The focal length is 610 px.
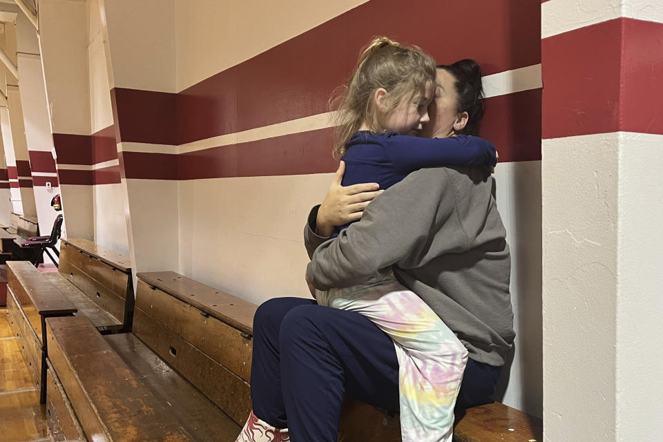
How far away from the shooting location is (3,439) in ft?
10.1

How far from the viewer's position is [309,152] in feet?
7.79

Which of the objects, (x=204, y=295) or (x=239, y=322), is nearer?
(x=239, y=322)

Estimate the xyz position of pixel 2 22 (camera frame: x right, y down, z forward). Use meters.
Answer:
(-4.65, -2.81, 8.62)

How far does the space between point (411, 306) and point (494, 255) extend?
10.0 inches

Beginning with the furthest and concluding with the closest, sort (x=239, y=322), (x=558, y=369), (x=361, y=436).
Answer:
1. (x=239, y=322)
2. (x=361, y=436)
3. (x=558, y=369)

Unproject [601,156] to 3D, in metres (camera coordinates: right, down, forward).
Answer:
(0.44, -0.11, 1.00)

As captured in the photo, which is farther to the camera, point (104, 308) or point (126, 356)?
point (104, 308)

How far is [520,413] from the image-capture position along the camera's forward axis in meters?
1.40

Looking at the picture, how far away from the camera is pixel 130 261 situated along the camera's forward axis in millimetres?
3822

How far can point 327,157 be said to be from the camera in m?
2.26

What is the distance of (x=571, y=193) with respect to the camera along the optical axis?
3.48 feet

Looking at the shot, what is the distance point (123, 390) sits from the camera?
2.19 meters

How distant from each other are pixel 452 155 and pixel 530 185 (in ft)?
0.90

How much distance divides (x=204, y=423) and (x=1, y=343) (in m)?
3.45

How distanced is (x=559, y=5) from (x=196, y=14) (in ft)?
9.02

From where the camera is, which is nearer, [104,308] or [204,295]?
[204,295]

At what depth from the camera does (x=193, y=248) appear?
3.67 metres

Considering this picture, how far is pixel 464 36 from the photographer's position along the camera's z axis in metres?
1.61

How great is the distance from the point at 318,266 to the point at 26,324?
3.43 metres

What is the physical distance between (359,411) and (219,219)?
6.10 ft

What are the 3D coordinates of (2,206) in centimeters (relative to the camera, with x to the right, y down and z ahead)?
(-649, -29, 1203)

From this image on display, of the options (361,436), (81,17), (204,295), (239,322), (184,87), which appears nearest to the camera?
(361,436)
